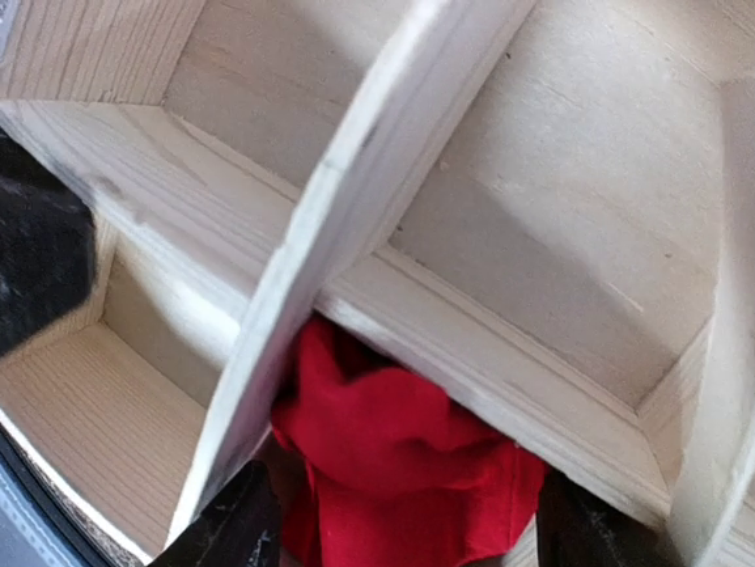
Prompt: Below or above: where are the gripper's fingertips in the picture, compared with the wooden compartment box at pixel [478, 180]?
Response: Below

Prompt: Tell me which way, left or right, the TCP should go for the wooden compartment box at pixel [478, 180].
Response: Right

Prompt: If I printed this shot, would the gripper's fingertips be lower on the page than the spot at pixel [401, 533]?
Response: No

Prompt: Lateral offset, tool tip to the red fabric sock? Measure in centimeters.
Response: 0.7 centimetres left

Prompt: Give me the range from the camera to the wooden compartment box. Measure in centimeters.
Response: 9.2 centimetres

